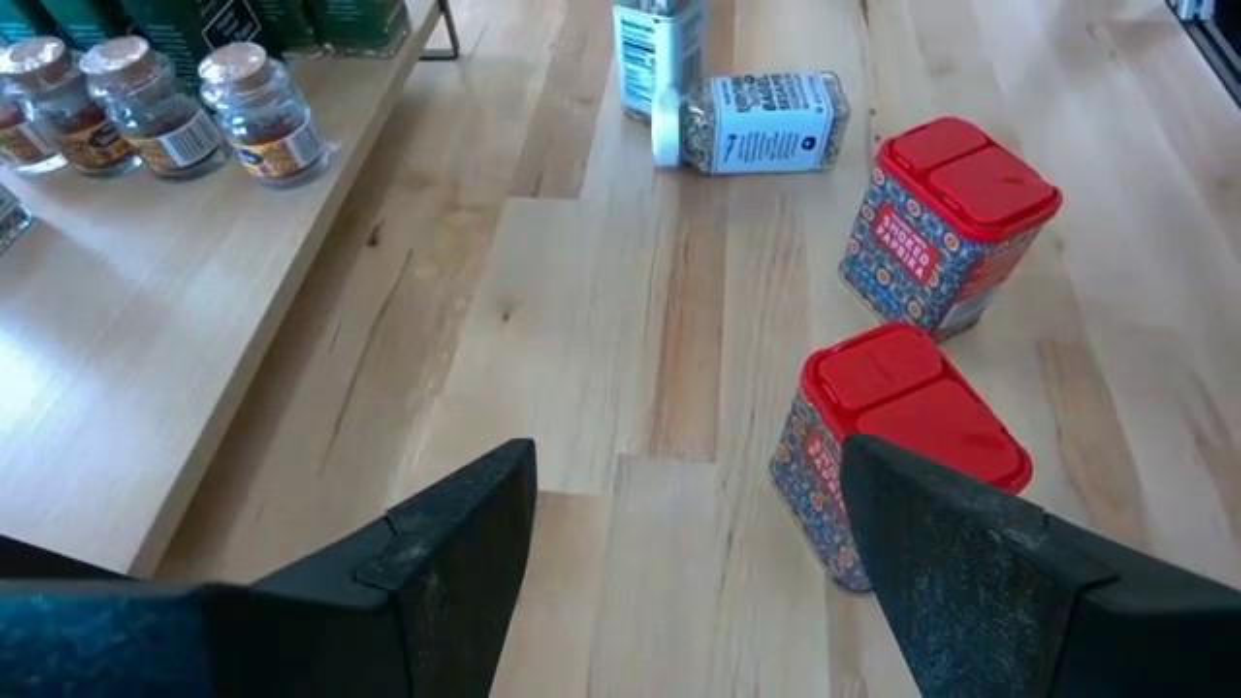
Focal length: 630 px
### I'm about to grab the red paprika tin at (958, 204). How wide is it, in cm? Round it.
7 cm

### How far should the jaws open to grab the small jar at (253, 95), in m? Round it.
0.04 m

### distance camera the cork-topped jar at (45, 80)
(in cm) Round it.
29 cm

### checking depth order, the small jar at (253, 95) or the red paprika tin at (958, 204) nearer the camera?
The red paprika tin

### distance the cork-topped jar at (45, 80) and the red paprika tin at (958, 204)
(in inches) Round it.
16 in

